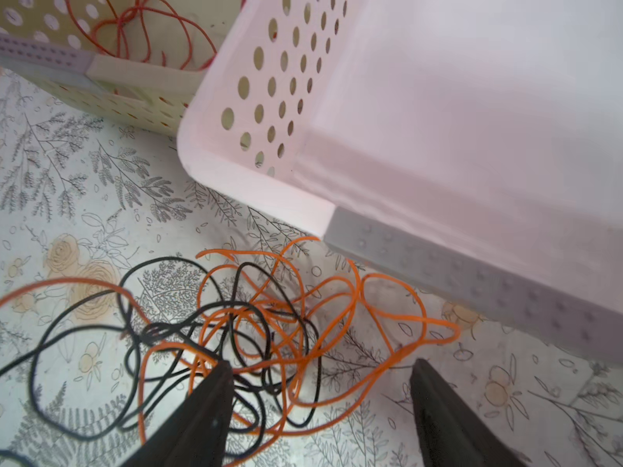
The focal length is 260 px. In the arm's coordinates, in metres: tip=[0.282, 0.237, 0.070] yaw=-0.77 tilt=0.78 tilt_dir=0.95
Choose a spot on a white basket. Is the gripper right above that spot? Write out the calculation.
White basket: at (494, 130)
Where the gripper would land: (333, 354)
Error right in the picture: about 0.103 m
Error up in the picture: about 0.121 m
Picture right, in the arm's axes = (cos(yaw), sin(yaw)) = (cos(-0.77), sin(-0.77)) = (0.718, -0.696)
Picture up, in the arm's axes = (-sin(yaw), cos(yaw)) = (0.696, 0.718)
Move = error right * picture right + error up * picture up = 0.103 * (0.718, -0.696) + 0.121 * (0.696, 0.718) = (0.158, 0.015) m
Target = tip + move = (0.282, 0.237) + (0.158, 0.015) = (0.440, 0.252) m
Distance to move = sqrt(0.158^2 + 0.015^2) = 0.159 m
Lined up (within 0.02 m)? 0.159 >= 0.02, so no
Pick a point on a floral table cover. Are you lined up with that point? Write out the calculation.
Floral table cover: at (76, 195)
Where the gripper would land: (333, 354)
Error right in the picture: about -0.201 m
Error up in the picture: about 0.104 m
Picture right, in the arm's axes = (cos(yaw), sin(yaw)) = (cos(-0.77), sin(-0.77)) = (0.718, -0.696)
Picture up, in the arm's axes = (-sin(yaw), cos(yaw)) = (0.696, 0.718)
Move = error right * picture right + error up * picture up = -0.201 * (0.718, -0.696) + 0.104 * (0.696, 0.718) = (-0.072, 0.215) m
Target = tip + move = (0.282, 0.237) + (-0.072, 0.215) = (0.210, 0.452) m
Distance to move = sqrt((-0.072)^2 + 0.215^2) = 0.227 m
Lined up (within 0.02 m)? 0.227 >= 0.02, so no
